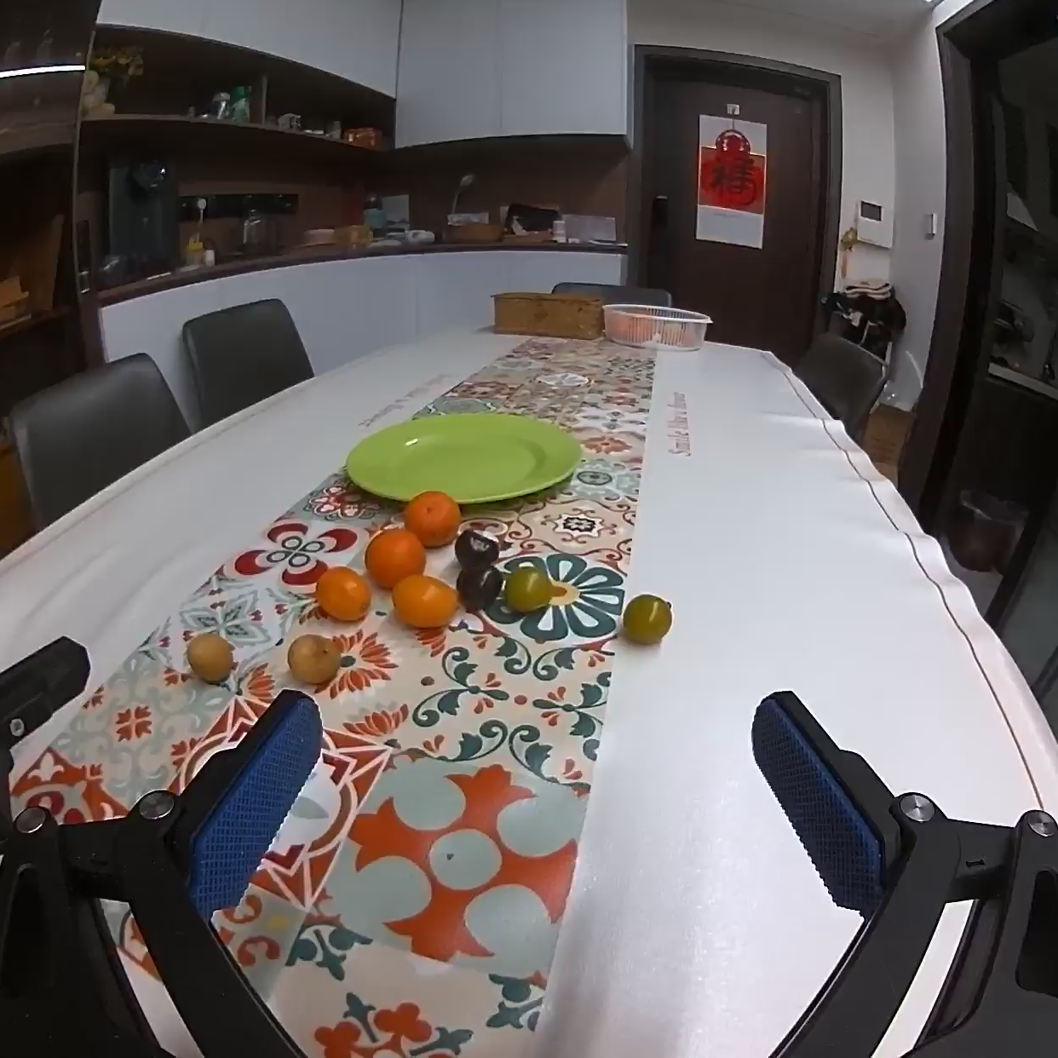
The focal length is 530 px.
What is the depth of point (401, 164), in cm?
203.0
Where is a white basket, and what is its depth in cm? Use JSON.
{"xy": [636, 325], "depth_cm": 109.3}
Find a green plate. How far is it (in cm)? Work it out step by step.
Location: (470, 456)
Endpoints: (346, 464), (581, 453)
Span in pixels = √((581 − 346)² + (464 − 453)²) = 235 px
Physical span ≈ 21.7 cm
Depth = focal length × physical span / span in pixels = 530 × 21.7 / 235 = 48.9 cm
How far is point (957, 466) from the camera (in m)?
1.53
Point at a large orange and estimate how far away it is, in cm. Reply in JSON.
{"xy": [394, 555], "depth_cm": 31.4}
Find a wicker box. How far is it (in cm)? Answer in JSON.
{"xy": [518, 313], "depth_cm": 116.8}
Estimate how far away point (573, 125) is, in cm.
160.5
